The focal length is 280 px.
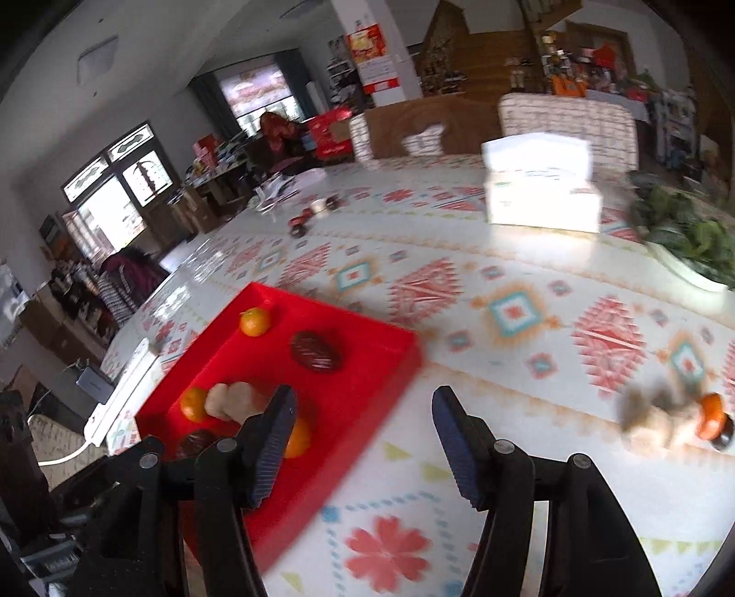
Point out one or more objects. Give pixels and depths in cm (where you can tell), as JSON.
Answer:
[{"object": "pale fruit", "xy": [647, 427]}, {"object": "white tissue box", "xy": [542, 183], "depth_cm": 23.9}, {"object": "white power strip", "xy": [124, 395]}]

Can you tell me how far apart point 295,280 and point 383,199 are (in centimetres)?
21.9

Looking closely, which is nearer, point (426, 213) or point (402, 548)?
point (402, 548)

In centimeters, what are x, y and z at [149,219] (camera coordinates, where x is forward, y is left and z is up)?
(354.3, 361.0, 165.3)

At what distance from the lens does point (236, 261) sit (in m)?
0.49

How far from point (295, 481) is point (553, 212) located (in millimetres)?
360

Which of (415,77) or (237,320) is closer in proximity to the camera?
(237,320)

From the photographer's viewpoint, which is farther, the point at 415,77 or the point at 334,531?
the point at 415,77

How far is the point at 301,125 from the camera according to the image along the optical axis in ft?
9.71

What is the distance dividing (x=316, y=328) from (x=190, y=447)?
0.17m

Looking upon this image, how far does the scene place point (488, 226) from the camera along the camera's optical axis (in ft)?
1.01

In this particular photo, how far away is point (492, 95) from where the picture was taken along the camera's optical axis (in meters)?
2.23

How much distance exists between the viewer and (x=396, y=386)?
0.19m

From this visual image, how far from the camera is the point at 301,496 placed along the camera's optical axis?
13.5cm

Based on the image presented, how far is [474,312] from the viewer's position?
23.0cm

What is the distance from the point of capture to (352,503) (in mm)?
156

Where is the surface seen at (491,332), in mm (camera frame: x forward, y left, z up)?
(211, -103, -12)

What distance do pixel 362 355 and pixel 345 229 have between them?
0.811 ft
